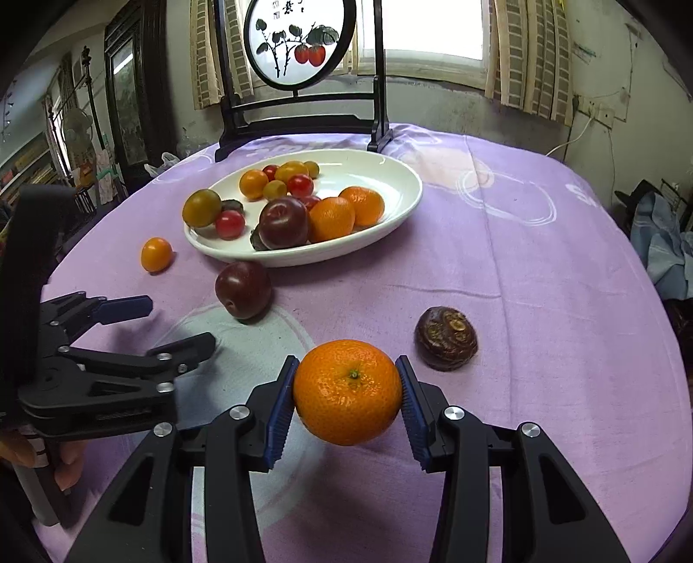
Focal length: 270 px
Taking depth into account, pixel (152,146) and pixel (157,208) are 50.7 inches apart.
The range from the camera to pixel (175,273) is 9.0 inches.
Between pixel (573,298) and pixel (142,354), the distance is 14.7 inches.
The Euclidean distance from pixel (292,420) to pixel (487,412) measures 4.5 inches.
From the viewpoint of this photo, pixel (157,208) is 13.1 inches away.
Comparing pixel (573,298) with pixel (292,420), the nearer to the camera is pixel (292,420).
